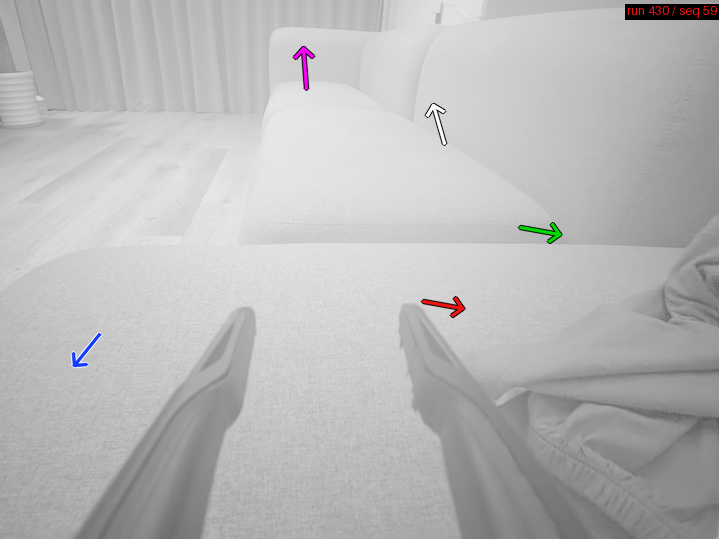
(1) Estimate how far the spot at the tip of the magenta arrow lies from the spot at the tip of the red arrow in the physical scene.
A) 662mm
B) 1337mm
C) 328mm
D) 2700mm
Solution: D
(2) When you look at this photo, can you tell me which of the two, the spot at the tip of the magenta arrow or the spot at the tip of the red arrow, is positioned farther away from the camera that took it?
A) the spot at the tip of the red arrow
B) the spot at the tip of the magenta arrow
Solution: B
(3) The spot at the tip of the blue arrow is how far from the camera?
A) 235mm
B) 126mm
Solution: A
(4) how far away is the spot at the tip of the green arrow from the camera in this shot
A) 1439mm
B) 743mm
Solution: B
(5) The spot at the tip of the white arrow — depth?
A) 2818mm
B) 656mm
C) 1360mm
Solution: C
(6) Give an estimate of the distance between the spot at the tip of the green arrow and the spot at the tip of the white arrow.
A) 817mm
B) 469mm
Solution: A
